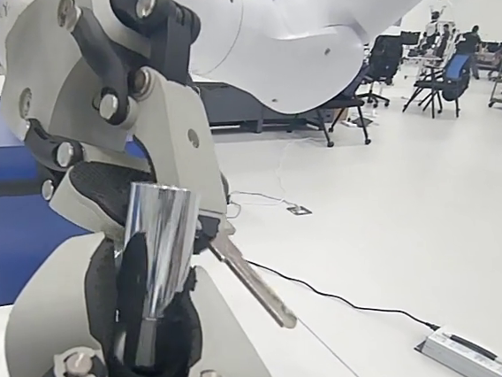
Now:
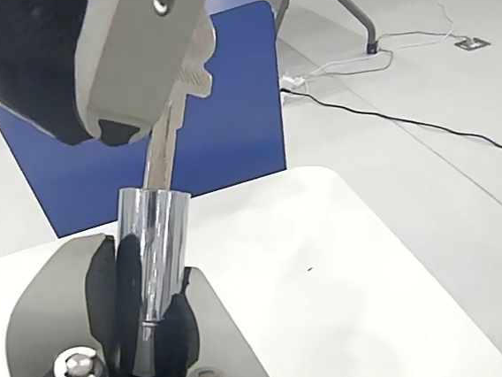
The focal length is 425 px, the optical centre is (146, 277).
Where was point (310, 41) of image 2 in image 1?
hidden
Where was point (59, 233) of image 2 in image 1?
out of view
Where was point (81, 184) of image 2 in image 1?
out of view
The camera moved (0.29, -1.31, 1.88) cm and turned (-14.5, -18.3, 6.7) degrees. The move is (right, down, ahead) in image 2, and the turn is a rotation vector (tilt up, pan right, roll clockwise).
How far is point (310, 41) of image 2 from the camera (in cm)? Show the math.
In image 1: hidden, so can't triangulate
Depth ≈ 258.9 cm
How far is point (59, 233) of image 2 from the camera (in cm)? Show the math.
In image 1: out of view, so can't triangulate
Depth ≈ 75.0 cm
